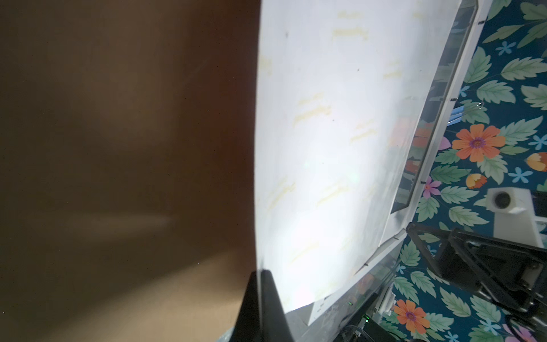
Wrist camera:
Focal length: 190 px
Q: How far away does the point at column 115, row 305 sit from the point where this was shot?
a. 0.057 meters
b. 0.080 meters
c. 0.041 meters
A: b. 0.080 meters
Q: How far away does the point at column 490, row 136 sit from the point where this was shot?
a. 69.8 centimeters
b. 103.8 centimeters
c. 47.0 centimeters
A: c. 47.0 centimeters
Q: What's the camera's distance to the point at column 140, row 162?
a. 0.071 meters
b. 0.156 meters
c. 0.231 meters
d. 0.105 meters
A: a. 0.071 meters
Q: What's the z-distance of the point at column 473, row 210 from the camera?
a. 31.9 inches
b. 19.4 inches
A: b. 19.4 inches
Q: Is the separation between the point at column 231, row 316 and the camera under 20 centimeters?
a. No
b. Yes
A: b. Yes
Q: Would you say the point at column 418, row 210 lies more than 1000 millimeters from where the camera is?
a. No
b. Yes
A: a. No
